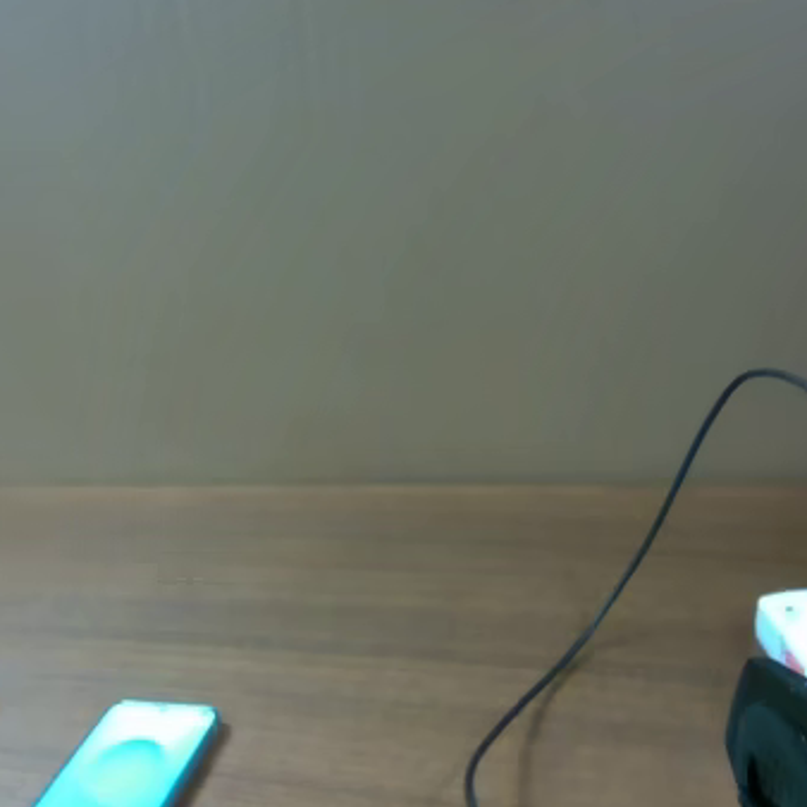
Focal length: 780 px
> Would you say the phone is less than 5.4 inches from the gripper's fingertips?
Nope.
